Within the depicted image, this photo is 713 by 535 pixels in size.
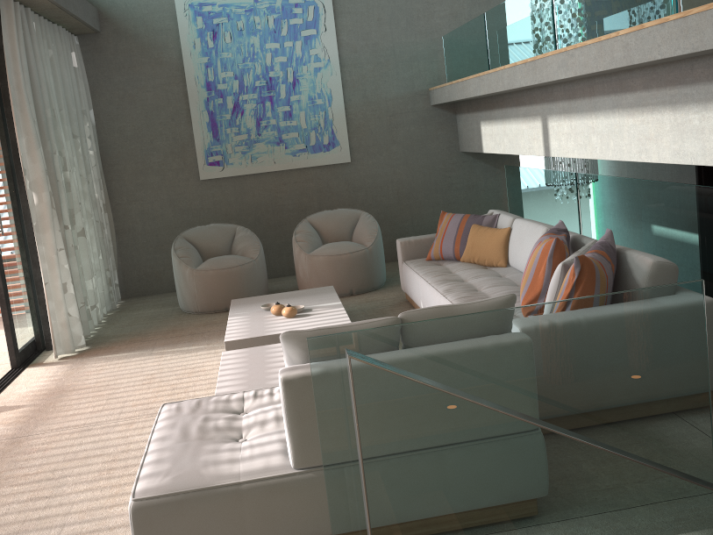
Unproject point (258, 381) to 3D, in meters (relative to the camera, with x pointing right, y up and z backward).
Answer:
(-0.56, -0.65, -4.45)

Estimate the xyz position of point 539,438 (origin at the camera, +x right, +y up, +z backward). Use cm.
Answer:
(61, -56, -258)

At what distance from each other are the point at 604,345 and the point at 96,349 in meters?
5.15

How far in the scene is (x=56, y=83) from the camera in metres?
7.23

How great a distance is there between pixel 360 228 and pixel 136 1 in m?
3.52

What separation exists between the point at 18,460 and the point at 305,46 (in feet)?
18.6

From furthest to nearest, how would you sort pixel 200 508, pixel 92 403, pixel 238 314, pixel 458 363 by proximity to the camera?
pixel 238 314, pixel 92 403, pixel 200 508, pixel 458 363

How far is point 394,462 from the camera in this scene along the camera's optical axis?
2.53 m

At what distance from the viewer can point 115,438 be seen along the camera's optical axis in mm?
4563

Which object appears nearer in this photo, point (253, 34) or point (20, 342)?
point (20, 342)

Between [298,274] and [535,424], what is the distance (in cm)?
559

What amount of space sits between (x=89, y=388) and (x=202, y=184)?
366cm

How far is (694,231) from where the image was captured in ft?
17.1

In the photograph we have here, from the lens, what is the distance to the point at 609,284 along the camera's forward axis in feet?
13.2

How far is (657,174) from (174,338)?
5054mm

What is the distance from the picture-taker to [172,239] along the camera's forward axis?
348 inches

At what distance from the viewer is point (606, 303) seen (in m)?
2.53

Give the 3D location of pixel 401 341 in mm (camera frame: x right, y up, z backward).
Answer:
(142, -234, -2465)

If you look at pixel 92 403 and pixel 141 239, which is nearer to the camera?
pixel 92 403

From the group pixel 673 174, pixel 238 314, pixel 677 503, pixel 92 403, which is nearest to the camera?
pixel 677 503

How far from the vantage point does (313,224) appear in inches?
319

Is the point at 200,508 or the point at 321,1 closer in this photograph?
the point at 200,508

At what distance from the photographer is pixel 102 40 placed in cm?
839
